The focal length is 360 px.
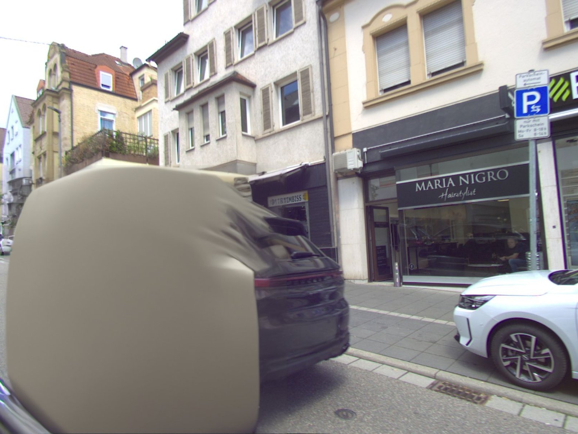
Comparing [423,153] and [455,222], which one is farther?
[455,222]

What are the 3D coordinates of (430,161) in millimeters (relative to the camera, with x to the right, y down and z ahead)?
(3384, -1292, 8557)

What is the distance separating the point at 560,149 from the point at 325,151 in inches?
221

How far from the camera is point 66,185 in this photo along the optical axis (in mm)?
25600

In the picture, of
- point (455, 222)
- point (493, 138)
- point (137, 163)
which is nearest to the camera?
point (493, 138)

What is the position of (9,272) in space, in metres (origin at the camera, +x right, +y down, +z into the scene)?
(-10.06, 1.93, 13.12)

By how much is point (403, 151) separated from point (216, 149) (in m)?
6.60

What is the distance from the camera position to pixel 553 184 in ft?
22.8

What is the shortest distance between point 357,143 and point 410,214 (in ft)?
13.9

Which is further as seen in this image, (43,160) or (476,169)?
(43,160)

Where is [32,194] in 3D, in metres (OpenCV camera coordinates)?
(-22.25, -1.90, 31.63)

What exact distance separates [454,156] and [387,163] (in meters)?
1.70

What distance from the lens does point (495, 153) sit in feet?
27.0

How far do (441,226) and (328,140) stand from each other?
473 inches

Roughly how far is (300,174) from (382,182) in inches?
98.9

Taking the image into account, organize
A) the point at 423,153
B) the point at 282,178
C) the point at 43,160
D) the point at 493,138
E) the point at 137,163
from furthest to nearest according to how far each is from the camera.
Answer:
1. the point at 43,160
2. the point at 137,163
3. the point at 282,178
4. the point at 423,153
5. the point at 493,138

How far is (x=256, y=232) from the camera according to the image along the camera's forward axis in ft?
8.41

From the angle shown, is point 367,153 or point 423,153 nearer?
point 423,153

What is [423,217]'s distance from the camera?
13.7m

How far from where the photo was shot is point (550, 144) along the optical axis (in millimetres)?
7023

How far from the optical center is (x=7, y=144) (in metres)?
39.2

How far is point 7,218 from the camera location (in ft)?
125

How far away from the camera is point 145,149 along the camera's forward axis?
2331cm
